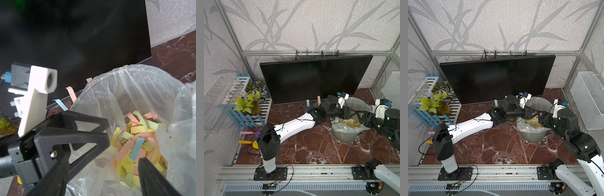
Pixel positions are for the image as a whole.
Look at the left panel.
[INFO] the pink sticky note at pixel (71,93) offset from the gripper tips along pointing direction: 299 mm
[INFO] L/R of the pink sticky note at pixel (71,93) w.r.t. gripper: Left
